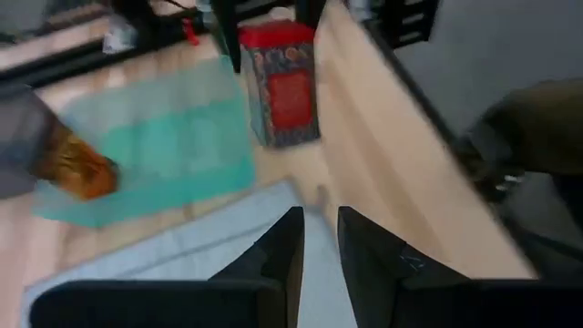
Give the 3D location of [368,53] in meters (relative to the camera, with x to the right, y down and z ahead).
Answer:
(0.117, -0.178, 0.462)

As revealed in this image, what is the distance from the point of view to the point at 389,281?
60 millimetres

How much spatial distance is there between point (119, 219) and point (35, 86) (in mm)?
387

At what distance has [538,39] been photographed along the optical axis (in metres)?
1.521

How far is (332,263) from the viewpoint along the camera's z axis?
0.307m

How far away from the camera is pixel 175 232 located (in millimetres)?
356

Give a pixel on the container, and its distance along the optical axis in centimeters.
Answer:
(283, 87), 19.2 centimeters

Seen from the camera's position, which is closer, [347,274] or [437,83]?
[347,274]

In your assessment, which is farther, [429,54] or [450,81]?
[429,54]

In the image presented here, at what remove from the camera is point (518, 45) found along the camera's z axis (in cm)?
152.6

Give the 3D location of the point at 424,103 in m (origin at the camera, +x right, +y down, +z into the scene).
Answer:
(0.175, -0.085, 0.395)

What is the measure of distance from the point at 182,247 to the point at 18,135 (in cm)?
26.9

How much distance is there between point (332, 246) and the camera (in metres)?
0.316

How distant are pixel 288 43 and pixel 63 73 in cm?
57.5

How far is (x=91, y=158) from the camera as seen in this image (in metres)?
0.368

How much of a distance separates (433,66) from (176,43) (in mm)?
1404

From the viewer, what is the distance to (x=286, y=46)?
0.179m

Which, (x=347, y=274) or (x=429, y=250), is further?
(x=429, y=250)
